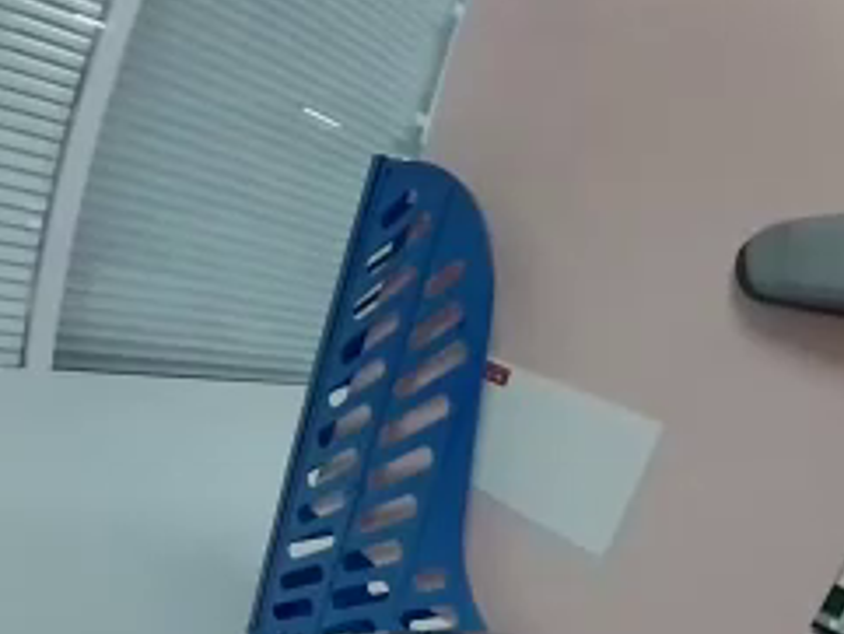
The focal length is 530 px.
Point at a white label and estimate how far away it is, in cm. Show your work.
Position in the image: (565, 467)
Edges: (481, 428), (637, 493)
Size in the image = sqrt((637 - 481)^2 + (493 - 428)^2) = 169 px
Real size ≈ 6.7 cm
Depth = focal length * real size / size in the image = 530 * 6.7 / 169 = 21.0 cm
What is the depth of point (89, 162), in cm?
57.6
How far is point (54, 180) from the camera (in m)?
0.57
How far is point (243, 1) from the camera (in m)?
0.64
